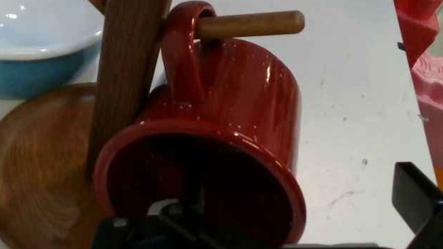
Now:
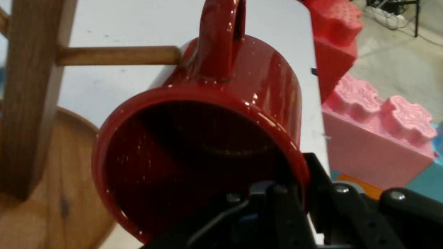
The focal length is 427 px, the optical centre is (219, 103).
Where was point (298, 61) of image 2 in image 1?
[383, 36]
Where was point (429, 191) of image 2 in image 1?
out of view
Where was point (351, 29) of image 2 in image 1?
[431, 0]
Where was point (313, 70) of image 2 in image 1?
[399, 44]
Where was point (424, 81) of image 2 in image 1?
out of view
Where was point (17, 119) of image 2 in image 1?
[112, 102]
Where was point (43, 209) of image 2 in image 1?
hidden
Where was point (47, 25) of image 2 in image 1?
out of view
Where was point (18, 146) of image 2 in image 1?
[112, 132]
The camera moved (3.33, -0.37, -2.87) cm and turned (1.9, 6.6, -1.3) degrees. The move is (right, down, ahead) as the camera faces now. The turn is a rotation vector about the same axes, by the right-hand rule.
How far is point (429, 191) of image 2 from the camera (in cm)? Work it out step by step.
In image 1: out of view, so can't triangulate
Depth ~ 110.3 cm
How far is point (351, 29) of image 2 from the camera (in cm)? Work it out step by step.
In image 1: (431, 0)
Lens distortion: small
Without the rotation = (431, 0) rotated by (-1.9, -6.6, 1.3) degrees = (373, 23)
Disparity in x = 373 - 351 = 22 px
Pixels from centre = 373 - 219 = 154 px
Depth = (focal length * move right - pixels from centre * move ahead) / disparity = (427 * 3.33 - 154 * (-2.87)) / 22 = (1421.91 - (-441.98)) / 22 = 1863.89 / 22 = 84.7 cm
